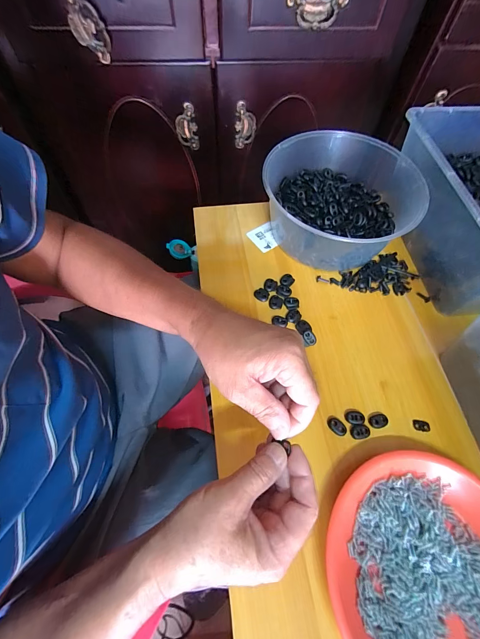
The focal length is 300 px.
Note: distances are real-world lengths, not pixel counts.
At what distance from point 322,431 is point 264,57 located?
579mm

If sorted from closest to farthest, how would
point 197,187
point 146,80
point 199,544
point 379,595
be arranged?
point 199,544
point 379,595
point 146,80
point 197,187

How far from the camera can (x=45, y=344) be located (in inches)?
12.33

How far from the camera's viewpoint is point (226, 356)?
242mm

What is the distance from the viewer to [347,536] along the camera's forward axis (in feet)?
0.978

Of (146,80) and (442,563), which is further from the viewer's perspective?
(146,80)

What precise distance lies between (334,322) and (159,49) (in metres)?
0.501

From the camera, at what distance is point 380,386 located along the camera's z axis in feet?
1.239

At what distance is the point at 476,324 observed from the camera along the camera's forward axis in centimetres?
33.5

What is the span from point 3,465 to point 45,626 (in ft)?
0.384

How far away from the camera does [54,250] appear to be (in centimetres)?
31.4

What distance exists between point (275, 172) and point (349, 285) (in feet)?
0.673

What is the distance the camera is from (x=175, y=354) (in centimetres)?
48.3

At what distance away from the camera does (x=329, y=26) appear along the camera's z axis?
437 millimetres

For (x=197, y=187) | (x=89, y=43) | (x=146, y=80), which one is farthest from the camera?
(x=197, y=187)

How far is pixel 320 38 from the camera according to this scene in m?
0.451

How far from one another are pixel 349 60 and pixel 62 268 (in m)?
0.564

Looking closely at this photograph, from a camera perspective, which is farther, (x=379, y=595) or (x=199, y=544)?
(x=379, y=595)

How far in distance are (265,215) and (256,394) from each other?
361 millimetres

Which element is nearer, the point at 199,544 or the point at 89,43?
the point at 199,544

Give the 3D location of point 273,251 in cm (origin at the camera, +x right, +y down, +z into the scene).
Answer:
(5.3, -10.9, 46.8)

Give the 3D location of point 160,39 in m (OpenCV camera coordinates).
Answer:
(-0.121, -0.430, 0.438)

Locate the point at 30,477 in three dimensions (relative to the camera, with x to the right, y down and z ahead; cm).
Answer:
(-16.5, 12.4, 24.5)
